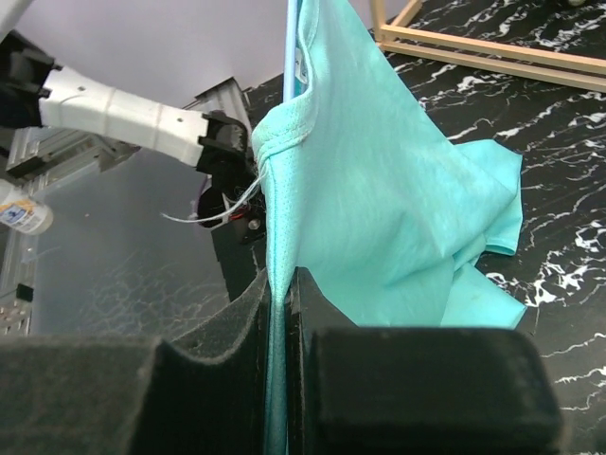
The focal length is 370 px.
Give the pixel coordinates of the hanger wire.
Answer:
(291, 40)

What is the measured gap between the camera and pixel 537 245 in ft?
1.476

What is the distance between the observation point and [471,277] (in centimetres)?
42.8

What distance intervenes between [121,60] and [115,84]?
0.190ft

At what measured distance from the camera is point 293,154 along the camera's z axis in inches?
4.97

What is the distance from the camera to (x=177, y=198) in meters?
0.692

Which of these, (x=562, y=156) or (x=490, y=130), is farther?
(x=490, y=130)

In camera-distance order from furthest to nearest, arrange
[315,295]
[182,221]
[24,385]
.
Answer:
[182,221] > [315,295] > [24,385]

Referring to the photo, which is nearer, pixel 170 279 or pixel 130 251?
pixel 170 279

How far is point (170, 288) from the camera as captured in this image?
1.951ft

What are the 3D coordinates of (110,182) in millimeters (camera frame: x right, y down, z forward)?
(-409, -103, 783)

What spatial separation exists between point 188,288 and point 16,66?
1.160 feet

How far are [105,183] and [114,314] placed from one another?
0.318m

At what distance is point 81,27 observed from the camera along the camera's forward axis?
65.1 cm

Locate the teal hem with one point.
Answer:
(379, 180)

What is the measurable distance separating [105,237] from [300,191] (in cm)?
68.7

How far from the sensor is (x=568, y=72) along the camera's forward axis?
535mm

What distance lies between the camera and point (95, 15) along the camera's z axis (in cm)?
64.4

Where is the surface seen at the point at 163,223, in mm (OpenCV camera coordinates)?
(-254, -14, 674)
